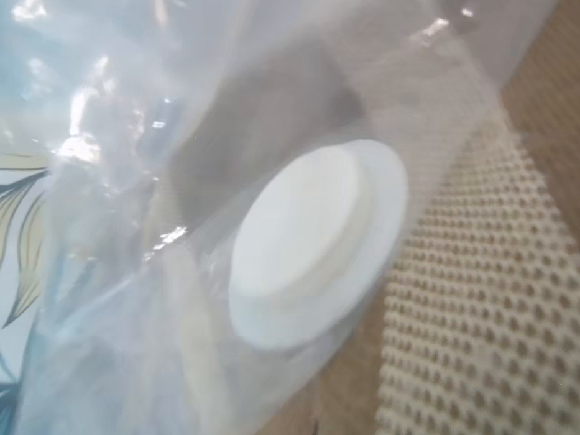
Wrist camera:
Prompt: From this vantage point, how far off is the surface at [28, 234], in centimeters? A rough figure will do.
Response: 58

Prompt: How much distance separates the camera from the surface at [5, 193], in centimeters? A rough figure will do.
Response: 56

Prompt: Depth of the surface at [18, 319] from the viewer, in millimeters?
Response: 588

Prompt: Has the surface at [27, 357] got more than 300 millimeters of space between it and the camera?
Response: yes

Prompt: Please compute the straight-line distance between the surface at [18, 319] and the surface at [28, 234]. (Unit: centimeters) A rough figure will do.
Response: 10

